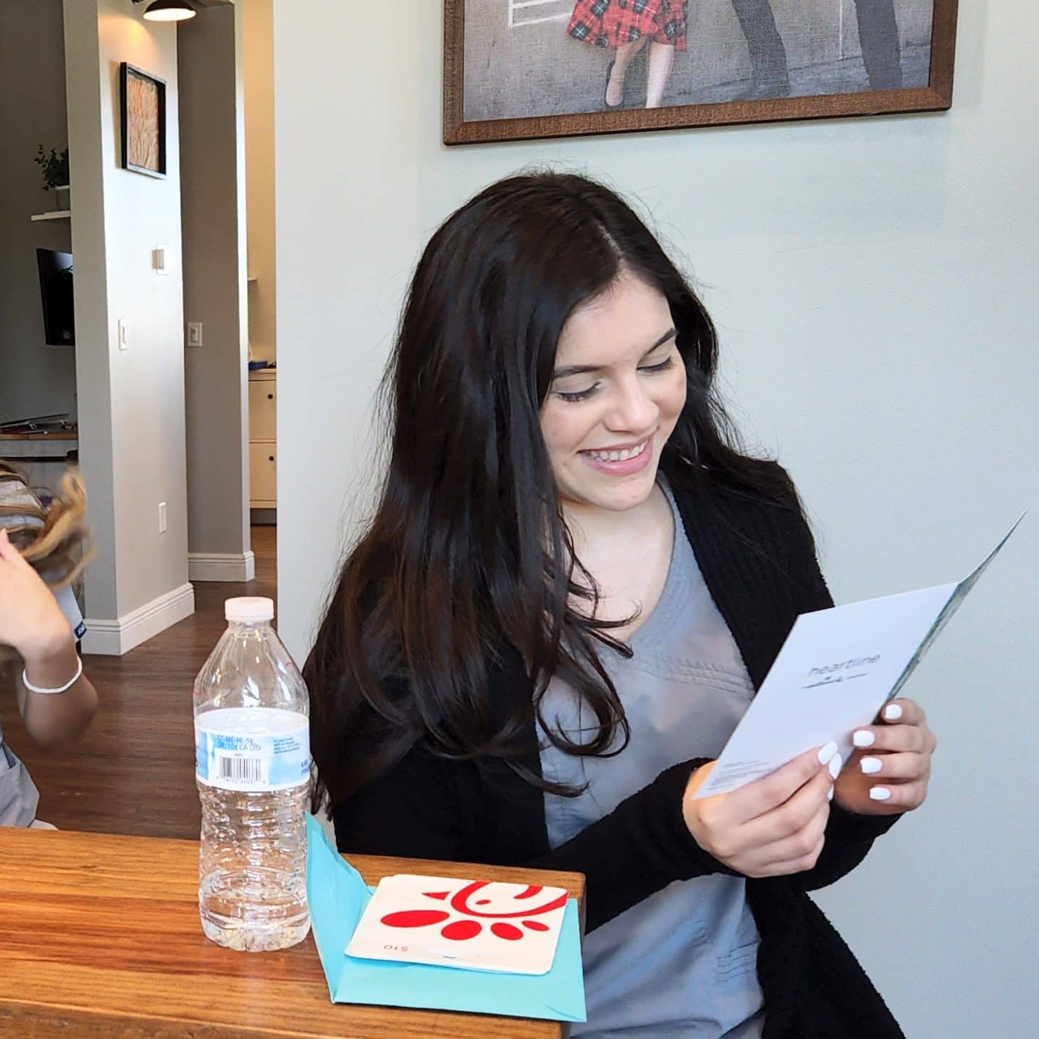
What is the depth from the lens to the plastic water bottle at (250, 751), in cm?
87.6
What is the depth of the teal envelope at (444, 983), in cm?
76.8
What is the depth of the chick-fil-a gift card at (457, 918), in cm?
83.9
